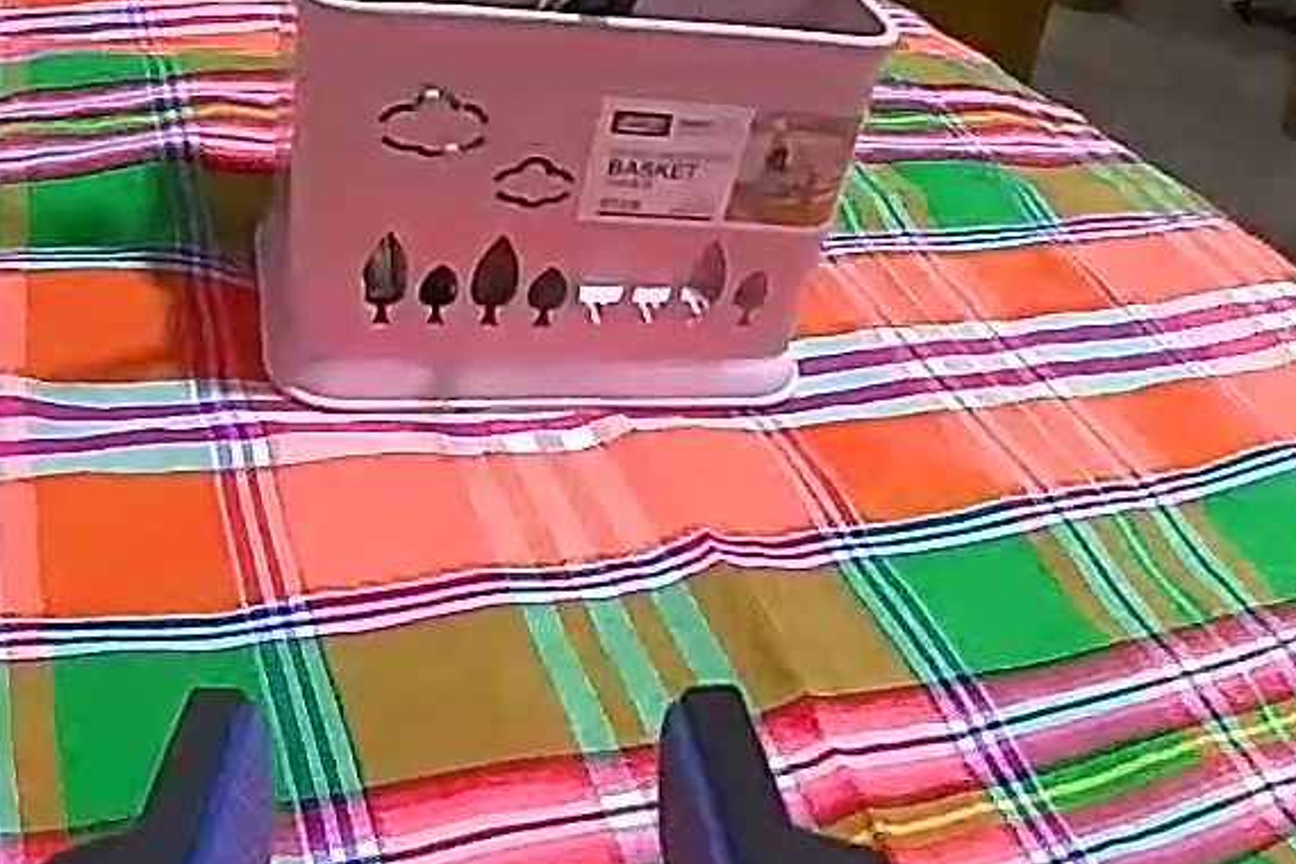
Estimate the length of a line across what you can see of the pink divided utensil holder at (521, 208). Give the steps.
Actual span ≈ 14.0 cm
Edge pixels: (292, 85), (859, 134)
Span in the image = √((859 - 292)² + (134 - 85)²) = 569 px
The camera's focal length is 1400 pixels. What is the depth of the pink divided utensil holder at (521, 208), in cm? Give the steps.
Distance from the camera = focal length · actual span / span in the image = 1400 · 14.0 / 569 = 34.4 cm
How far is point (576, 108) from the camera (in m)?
0.323
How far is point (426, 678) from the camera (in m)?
0.283
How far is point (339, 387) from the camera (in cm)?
36.0
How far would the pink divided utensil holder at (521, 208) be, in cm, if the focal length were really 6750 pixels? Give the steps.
Distance from the camera = focal length · actual span / span in the image = 6750 · 14.0 / 569 = 166.1 cm
